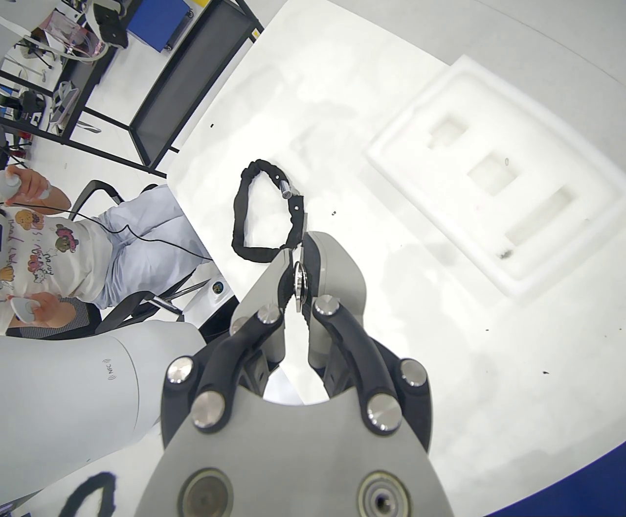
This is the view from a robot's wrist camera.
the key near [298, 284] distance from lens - 0.114 meters
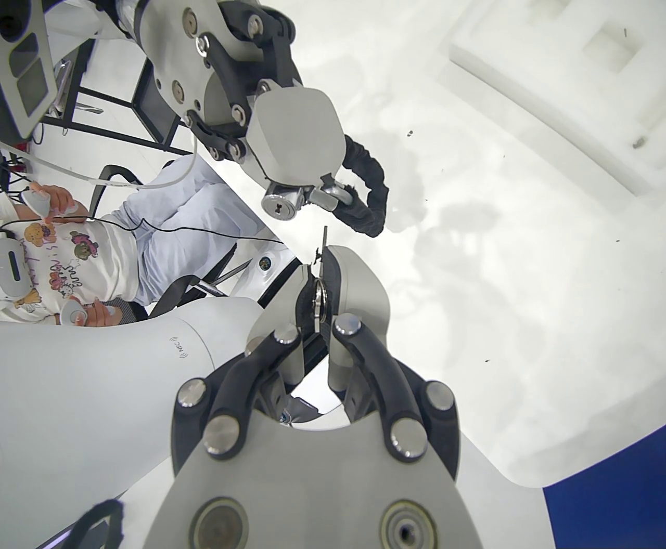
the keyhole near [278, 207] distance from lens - 0.121 meters
